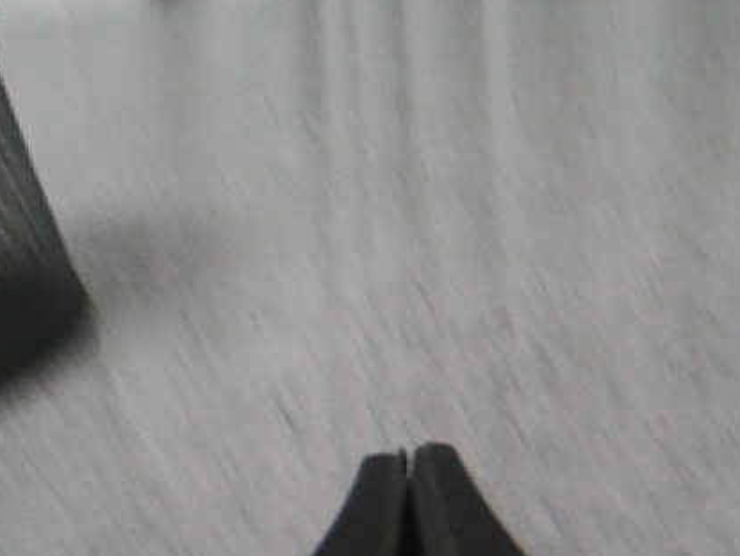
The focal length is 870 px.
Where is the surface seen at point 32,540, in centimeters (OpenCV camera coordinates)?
(-7.8, 6.1, 20.9)

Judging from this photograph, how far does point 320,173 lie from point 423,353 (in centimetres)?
13.4

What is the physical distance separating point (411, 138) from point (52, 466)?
0.208 metres

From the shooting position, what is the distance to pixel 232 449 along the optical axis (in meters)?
0.225

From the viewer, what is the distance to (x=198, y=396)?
0.245 metres

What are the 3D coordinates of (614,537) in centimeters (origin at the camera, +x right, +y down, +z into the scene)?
(5.2, 5.5, 18.3)

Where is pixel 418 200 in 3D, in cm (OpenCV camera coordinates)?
(1.8, -2.9, 32.7)

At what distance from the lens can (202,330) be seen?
10.75 inches

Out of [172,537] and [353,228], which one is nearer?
[172,537]

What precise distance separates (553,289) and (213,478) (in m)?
0.115

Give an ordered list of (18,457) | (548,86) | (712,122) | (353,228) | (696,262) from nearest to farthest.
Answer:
(18,457) < (696,262) < (353,228) < (712,122) < (548,86)

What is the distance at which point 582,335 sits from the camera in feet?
0.796

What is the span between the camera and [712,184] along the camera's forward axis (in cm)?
30.6

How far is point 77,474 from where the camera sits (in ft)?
0.742

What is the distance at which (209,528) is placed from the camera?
20.3 cm

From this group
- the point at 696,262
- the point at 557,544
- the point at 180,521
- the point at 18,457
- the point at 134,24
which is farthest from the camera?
the point at 134,24

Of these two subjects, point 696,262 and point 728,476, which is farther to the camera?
point 696,262

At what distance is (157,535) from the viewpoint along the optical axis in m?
0.204

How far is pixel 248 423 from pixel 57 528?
0.051 metres

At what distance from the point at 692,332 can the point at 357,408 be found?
0.094 metres

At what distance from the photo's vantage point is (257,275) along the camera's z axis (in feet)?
0.973

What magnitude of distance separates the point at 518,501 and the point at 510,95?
0.251 meters

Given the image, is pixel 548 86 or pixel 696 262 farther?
pixel 548 86
